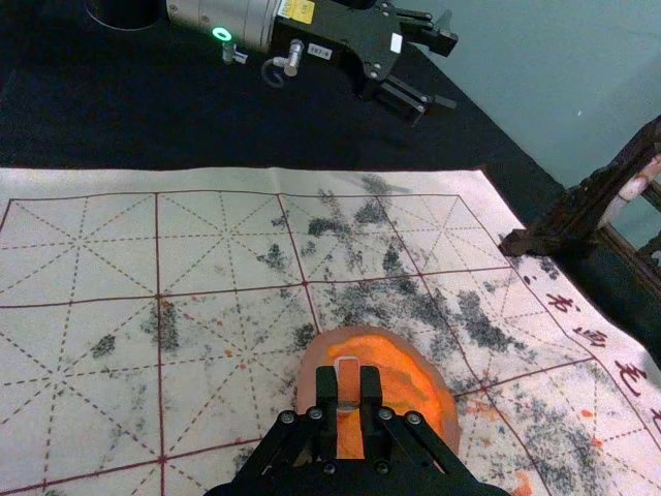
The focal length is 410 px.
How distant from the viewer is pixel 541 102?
518 mm

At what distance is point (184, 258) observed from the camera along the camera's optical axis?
0.285 m

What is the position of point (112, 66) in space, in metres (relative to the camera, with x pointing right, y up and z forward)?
(-0.236, 0.198, 0.440)

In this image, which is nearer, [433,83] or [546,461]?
[546,461]

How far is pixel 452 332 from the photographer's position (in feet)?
0.966

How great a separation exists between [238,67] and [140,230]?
0.995 ft

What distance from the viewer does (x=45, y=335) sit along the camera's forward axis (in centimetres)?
22.7

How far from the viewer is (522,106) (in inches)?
21.42

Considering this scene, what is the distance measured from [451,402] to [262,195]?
0.721 ft

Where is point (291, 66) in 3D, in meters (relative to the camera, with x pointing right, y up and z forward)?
(-0.026, 0.128, 0.287)

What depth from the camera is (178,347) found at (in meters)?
0.239

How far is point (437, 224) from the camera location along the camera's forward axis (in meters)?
0.383

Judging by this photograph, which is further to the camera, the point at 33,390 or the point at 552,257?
the point at 552,257

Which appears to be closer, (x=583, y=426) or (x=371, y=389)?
(x=371, y=389)

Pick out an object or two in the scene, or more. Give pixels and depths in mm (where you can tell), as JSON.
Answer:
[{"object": "orange ink", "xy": [401, 382], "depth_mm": 242}, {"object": "ink dish", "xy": [309, 384]}, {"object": "gridded mat", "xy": [102, 413], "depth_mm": 206}]

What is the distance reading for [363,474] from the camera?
99mm

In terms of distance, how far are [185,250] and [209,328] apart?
0.219ft

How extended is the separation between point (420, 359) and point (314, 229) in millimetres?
138
